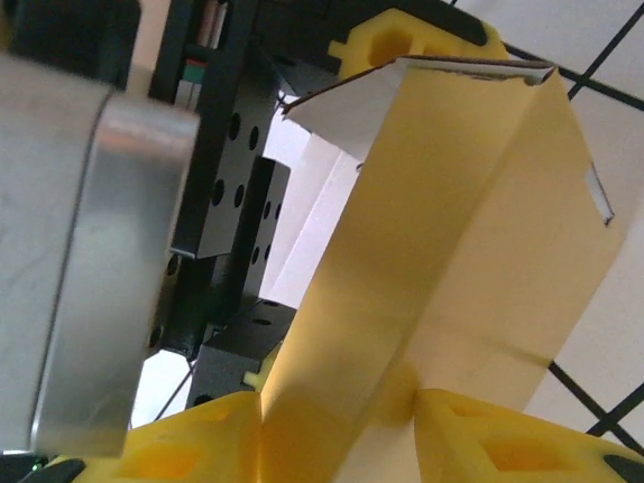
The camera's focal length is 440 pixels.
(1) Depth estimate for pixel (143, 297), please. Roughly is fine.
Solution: 50 millimeters.
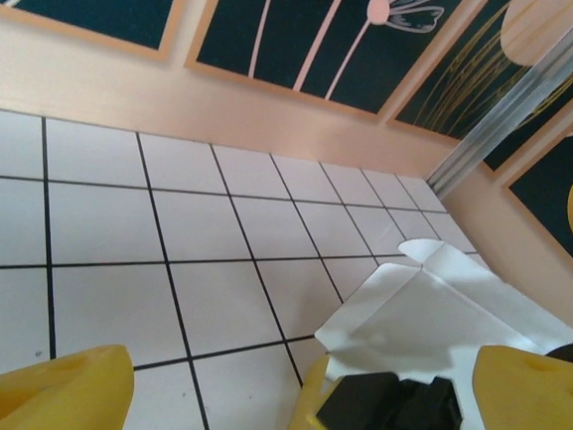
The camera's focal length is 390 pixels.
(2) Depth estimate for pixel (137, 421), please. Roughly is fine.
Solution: 284 millimeters.
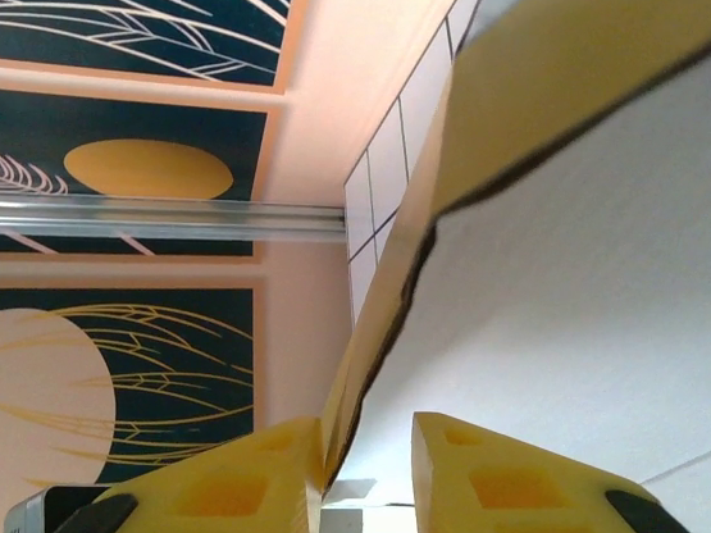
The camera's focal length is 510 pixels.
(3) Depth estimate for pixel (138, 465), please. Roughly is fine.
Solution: 593 millimeters.
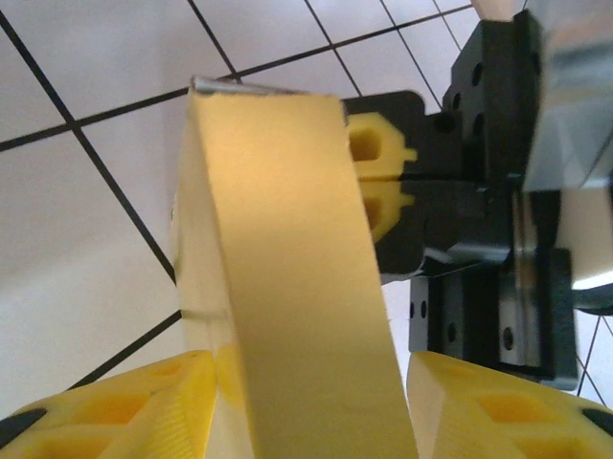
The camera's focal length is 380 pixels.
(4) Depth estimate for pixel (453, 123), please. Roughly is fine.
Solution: 112 millimeters.
